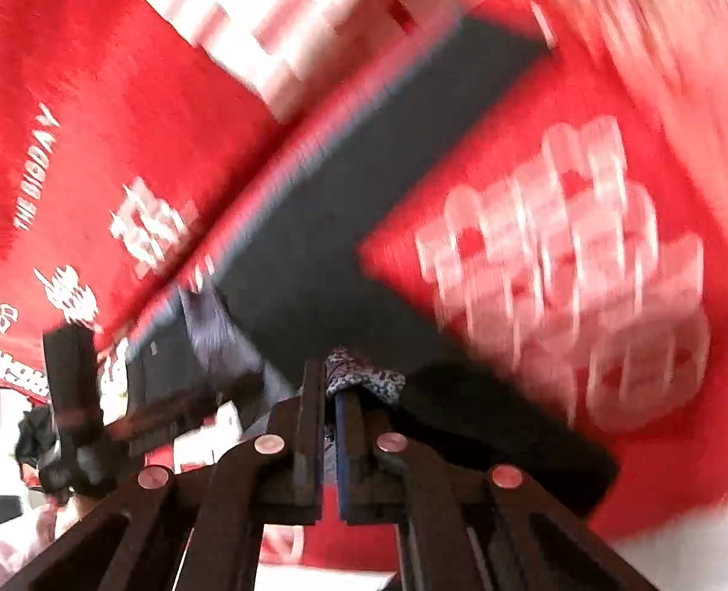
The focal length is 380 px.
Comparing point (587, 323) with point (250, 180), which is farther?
point (250, 180)

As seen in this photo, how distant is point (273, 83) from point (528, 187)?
292 mm

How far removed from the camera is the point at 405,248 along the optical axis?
314 millimetres

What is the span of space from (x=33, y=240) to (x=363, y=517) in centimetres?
71.2

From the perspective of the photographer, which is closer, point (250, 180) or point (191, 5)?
point (191, 5)

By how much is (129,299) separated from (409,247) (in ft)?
1.834

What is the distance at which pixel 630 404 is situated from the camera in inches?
7.51

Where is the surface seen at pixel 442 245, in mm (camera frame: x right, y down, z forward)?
(63, -40, 294)

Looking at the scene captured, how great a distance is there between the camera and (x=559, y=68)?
0.782ft

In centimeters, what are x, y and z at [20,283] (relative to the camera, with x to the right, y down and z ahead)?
(-71.4, -1.3, 53.9)

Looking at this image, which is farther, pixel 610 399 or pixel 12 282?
pixel 12 282

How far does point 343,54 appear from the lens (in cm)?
34.7

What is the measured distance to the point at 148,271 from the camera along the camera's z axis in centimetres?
55.2

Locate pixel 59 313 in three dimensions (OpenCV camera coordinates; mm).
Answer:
(-670, 50, 628)

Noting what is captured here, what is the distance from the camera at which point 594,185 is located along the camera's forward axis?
222 mm

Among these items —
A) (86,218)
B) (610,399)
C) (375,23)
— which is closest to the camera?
(610,399)

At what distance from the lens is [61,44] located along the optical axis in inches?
9.66

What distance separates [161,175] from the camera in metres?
0.425

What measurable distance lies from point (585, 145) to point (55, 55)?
21.66 inches

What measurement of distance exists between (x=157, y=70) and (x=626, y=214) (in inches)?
18.18

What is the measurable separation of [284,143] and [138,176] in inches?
8.12

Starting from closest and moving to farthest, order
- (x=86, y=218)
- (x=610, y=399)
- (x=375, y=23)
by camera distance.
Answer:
(x=610, y=399)
(x=375, y=23)
(x=86, y=218)

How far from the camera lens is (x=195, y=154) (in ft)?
1.357
